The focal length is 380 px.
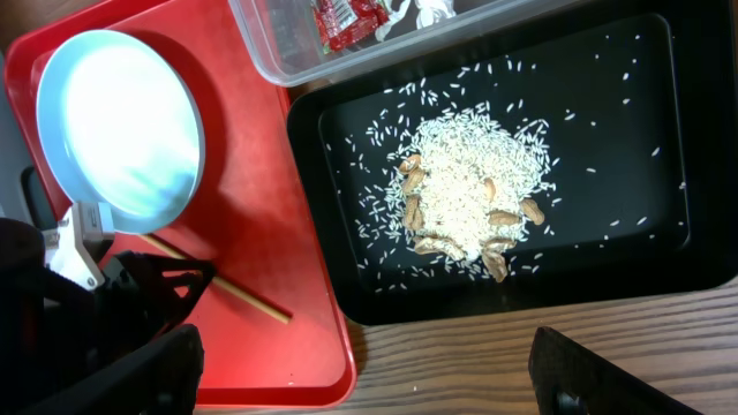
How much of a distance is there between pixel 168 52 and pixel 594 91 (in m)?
0.345

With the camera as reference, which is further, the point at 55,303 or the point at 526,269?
the point at 526,269

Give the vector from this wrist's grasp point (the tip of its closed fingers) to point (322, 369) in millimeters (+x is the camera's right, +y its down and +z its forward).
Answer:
(-42, 126, 274)

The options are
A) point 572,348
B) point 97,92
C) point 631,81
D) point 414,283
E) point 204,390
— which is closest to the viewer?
point 572,348

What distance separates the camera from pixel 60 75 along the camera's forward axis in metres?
0.345

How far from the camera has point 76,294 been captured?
0.765ft

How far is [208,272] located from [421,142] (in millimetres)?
234

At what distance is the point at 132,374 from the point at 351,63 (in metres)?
0.169

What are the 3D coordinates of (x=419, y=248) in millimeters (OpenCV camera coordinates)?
(44, 34, 310)

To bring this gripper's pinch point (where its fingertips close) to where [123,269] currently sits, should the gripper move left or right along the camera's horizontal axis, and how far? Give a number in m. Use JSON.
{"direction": "left", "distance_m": 0.171}

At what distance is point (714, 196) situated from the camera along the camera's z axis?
0.776ft

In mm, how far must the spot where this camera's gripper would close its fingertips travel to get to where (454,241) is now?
217

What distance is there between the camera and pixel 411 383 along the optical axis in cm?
34.8

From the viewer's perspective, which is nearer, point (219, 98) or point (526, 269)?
point (526, 269)

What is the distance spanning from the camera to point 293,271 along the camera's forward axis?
35.1cm

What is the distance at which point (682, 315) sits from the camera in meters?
0.274

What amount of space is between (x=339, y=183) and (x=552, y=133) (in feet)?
0.549

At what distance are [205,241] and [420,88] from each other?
25.0cm

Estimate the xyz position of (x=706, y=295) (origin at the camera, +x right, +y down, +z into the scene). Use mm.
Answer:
(246, 64, 267)

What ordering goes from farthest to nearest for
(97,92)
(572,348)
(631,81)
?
1. (97,92)
2. (631,81)
3. (572,348)

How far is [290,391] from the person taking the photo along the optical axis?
38.5cm

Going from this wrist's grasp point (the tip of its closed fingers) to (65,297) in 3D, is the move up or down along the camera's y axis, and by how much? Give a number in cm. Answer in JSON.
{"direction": "down", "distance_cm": 2.1}

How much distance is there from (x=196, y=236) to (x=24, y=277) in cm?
18.3

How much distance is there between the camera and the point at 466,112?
277 millimetres

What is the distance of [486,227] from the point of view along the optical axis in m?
0.290

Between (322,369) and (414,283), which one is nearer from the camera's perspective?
(414,283)

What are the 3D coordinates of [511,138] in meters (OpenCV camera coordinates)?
(0.107, -0.050, 0.273)
